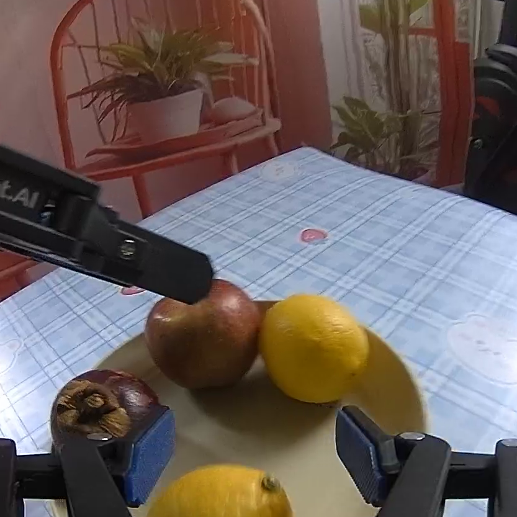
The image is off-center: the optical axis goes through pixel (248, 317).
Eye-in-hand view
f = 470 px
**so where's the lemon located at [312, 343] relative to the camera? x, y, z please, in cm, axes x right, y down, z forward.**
(3.2, 2.2, 22.4)

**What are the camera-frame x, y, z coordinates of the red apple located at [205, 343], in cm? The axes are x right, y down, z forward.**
(-2.1, 2.3, 23.7)

